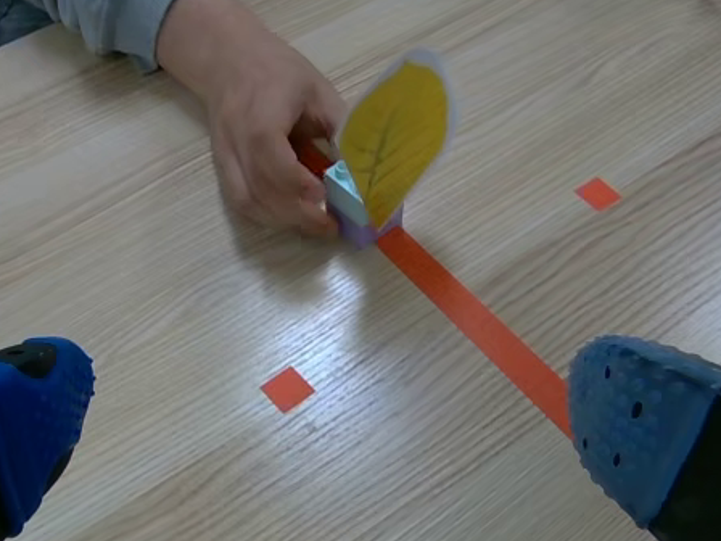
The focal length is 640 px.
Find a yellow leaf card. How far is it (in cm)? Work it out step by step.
Pixel: (398, 129)
Edges: (355, 182), (443, 71)
Size in pixels = sqrt((443 - 355)^2 + (182 - 71)^2) = 142 px
Physical size ≈ 6.4 cm
Distance = focal length * physical size / size in pixels = 640 * 6.4 / 142 = 28.8 cm
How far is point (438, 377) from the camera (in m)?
0.316
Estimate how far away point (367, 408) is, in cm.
31.1
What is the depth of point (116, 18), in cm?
42.8
